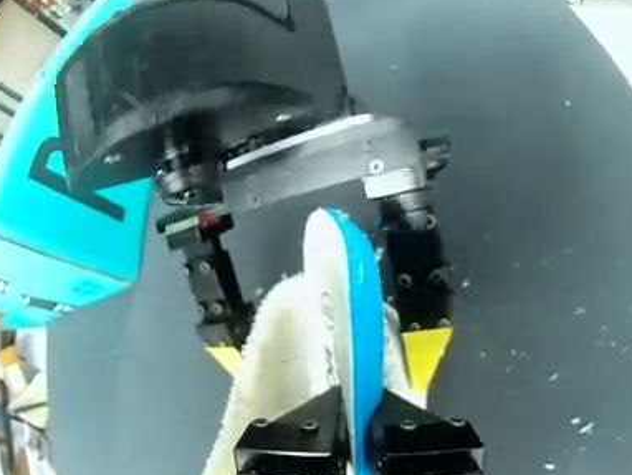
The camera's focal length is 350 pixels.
1. distance from camera to the spot at x=507, y=164?
17.0 cm
2. distance from camera to the spot at x=230, y=287?
16.3 cm
3. distance from camera to the spot at x=252, y=287?
22.2 cm
4. distance from camera to the spot at x=364, y=345?
9.6 cm
5. distance from camera to the spot at x=614, y=396?
10.6 cm
6. distance from camera to the spot at x=78, y=379?
30.0 cm
